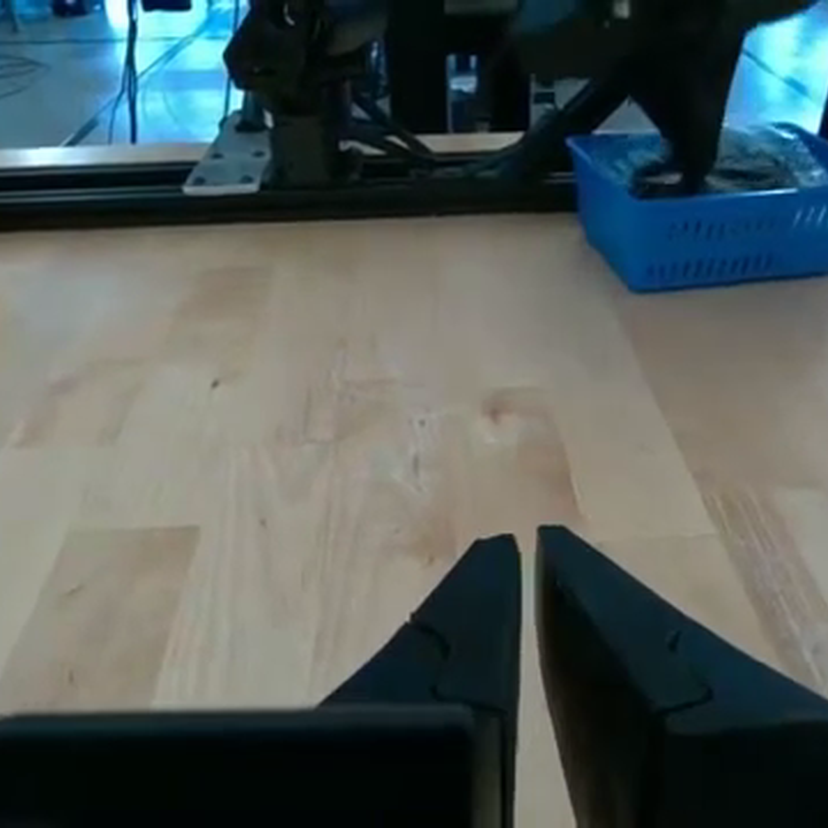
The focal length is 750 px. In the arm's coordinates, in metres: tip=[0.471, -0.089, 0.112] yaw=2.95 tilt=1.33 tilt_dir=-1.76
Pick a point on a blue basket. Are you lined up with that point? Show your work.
Blue basket: at (778, 233)
Spot straight below the gripper: below the image
Offset right in the image ~ 0.166 m
Offset up in the image ~ 0.308 m
Image right, in the arm's axes = (cos(yaw), sin(yaw)) = (cos(2.95), sin(2.95)) = (-0.982, 0.190)
Image up, in the arm's axes = (-sin(yaw), cos(yaw)) = (-0.190, -0.982)
Move = offset right * image right + offset up * image up = 0.166 * (-0.982, 0.190) + 0.308 * (-0.190, -0.982) = (-0.222, -0.271) m
New position = tip + move = (0.471, -0.089) + (-0.222, -0.271) = (0.249, -0.360) m
Distance to move = sqrt((-0.222)**2 + (-0.271)**2) = 0.350 m
Lined up (within 0.02 m)? 0.350 >= 0.02, so no
